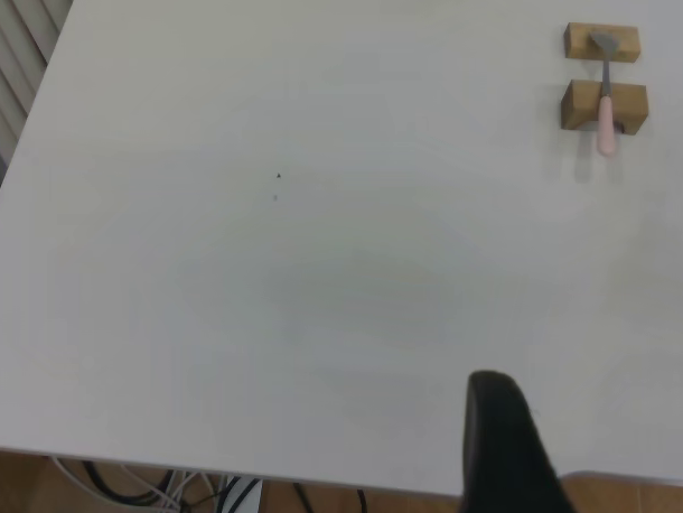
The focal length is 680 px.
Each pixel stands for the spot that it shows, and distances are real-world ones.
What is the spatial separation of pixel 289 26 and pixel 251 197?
186 mm

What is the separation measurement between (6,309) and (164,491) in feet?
3.275

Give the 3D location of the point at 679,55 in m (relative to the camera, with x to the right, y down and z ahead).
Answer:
(0.303, -0.181, 0.619)

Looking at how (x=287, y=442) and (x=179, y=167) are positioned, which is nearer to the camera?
(x=287, y=442)

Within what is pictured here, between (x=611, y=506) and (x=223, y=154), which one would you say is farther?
(x=611, y=506)

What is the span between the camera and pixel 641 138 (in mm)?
581

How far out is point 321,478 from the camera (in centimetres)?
46.3

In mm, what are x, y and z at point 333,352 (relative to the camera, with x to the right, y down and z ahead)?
(-6, 70, 501)

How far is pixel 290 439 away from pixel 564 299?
22.9cm

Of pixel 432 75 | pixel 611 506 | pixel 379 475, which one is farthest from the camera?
pixel 611 506

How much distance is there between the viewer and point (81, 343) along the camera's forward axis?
0.507 meters

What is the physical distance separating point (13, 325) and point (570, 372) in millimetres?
407

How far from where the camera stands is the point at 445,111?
1.954 feet

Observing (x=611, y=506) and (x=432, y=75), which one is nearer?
(x=432, y=75)

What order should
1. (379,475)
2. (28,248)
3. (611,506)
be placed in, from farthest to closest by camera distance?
(611,506), (28,248), (379,475)

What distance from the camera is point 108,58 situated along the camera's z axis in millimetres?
625

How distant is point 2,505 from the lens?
140.8cm

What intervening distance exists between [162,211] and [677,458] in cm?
42.0

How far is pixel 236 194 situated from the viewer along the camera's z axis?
22.10 inches

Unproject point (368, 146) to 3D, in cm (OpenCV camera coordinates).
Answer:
(2.3, -9.4, 58.1)

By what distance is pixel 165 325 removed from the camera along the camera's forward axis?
0.512 metres

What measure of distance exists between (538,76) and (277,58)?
0.765 ft

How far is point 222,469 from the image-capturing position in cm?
46.8
